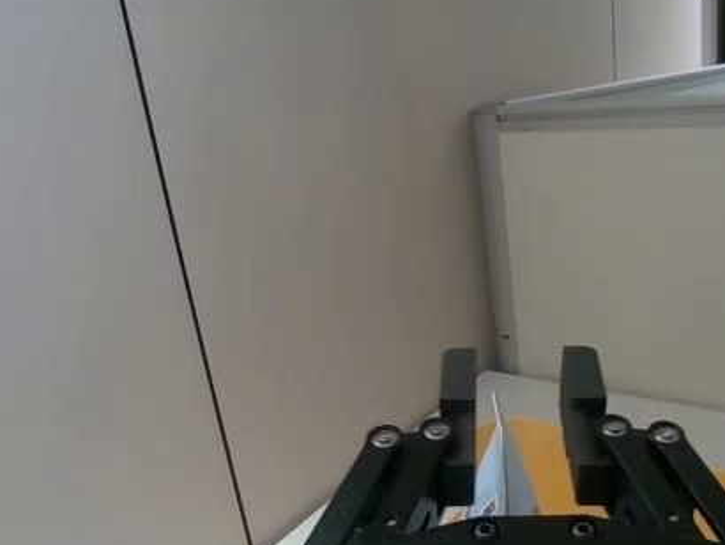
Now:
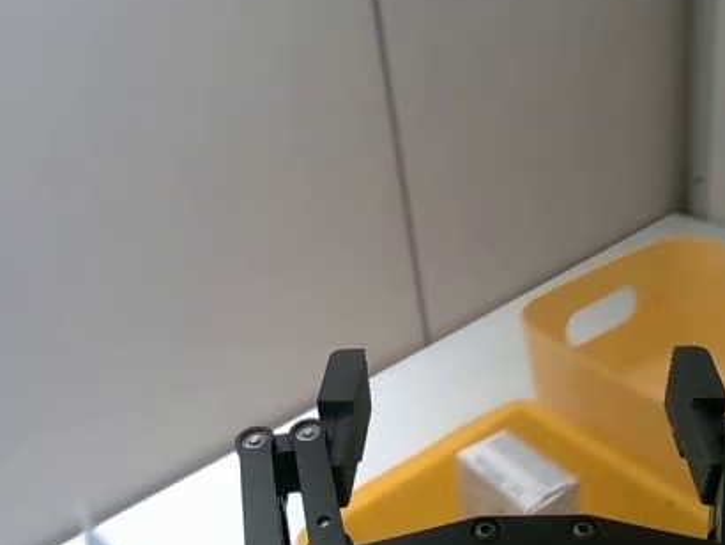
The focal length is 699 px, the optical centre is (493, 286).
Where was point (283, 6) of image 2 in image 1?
[69, 240]
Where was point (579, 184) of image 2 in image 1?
[394, 361]
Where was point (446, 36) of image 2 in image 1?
[249, 243]
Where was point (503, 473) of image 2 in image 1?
out of view
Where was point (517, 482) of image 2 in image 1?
out of view
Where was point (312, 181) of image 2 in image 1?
[109, 415]
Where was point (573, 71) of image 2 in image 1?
[379, 256]
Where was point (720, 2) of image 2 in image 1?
[505, 180]
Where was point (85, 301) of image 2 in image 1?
out of view
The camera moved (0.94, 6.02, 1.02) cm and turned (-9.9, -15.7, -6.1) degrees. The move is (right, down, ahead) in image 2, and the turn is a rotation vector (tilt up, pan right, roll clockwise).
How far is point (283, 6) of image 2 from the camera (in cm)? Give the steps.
Same point in image 1: (69, 240)
Lens distortion: small
Corrected for the turn = (69, 240) rotated by (9.9, 15.7, 6.1) degrees = (303, 96)
Parallax in y = 96 - 6 = 90 px
Pixels from centre = 96 - 286 = -190 px
Depth = (focal length · move down - pixels from centre · move ahead) / parallax = (699 · 6.02 - (-190) · 1.02) / 90 = (4207.98 - (-193.8)) / 90 = 4401.78 / 90 = 48.9 cm
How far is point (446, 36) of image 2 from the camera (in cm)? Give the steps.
Same point in image 1: (249, 243)
Lens distortion: small
Corrected for the turn = (249, 243) rotated by (9.9, 15.7, 6.1) degrees = (458, 109)
Parallax in y = 109 - 36 = 73 px
Pixels from centre = 109 - 286 = -177 px
Depth = (focal length · move down - pixels from centre · move ahead) / parallax = (699 · 6.02 - (-177) · 1.02) / 73 = (4207.98 - (-180.54)) / 73 = 4388.52 / 73 = 60.1 cm
